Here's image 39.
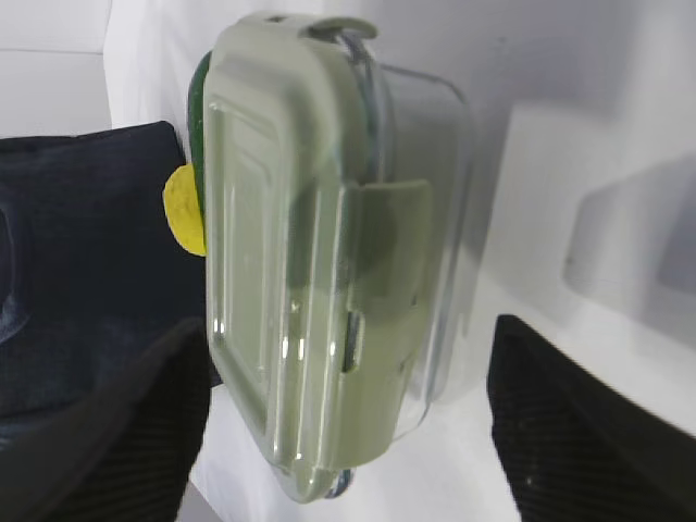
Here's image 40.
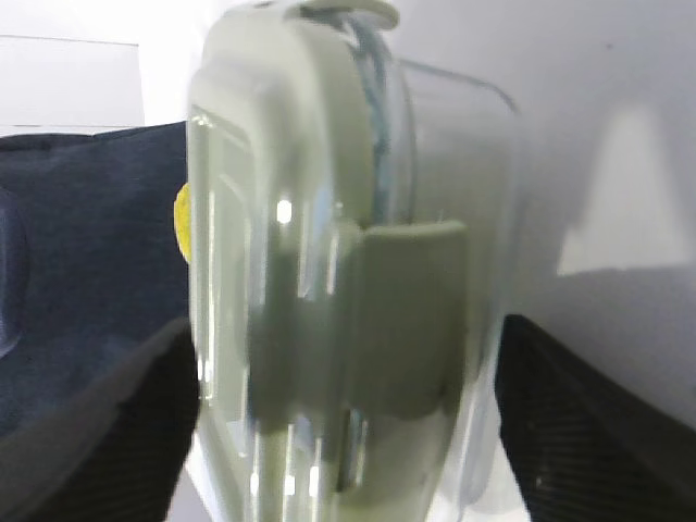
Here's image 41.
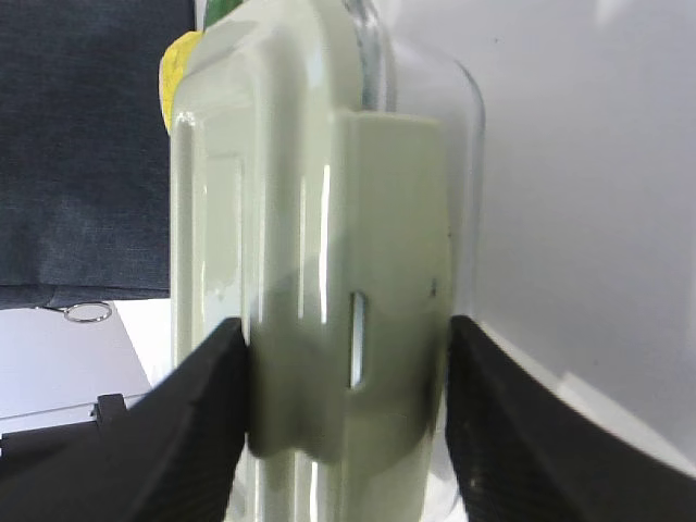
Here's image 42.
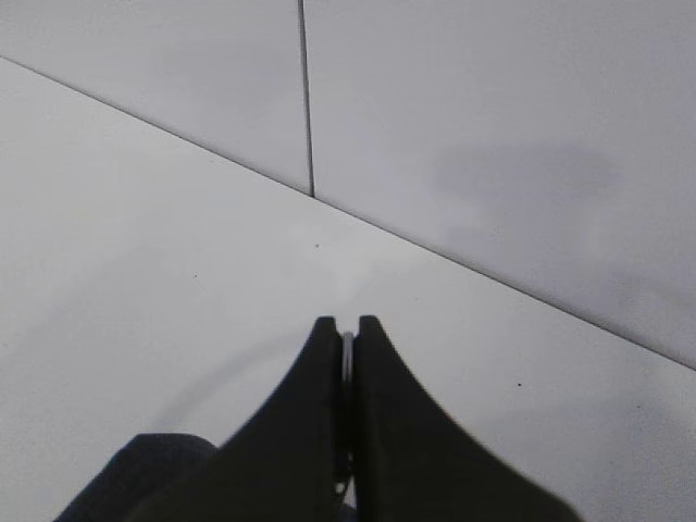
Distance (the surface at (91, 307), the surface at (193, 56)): 186 mm
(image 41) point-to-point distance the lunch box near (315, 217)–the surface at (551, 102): 64 mm
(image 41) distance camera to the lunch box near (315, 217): 91 mm
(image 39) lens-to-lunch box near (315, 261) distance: 132 mm
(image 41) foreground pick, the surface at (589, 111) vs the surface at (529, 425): the surface at (529, 425)
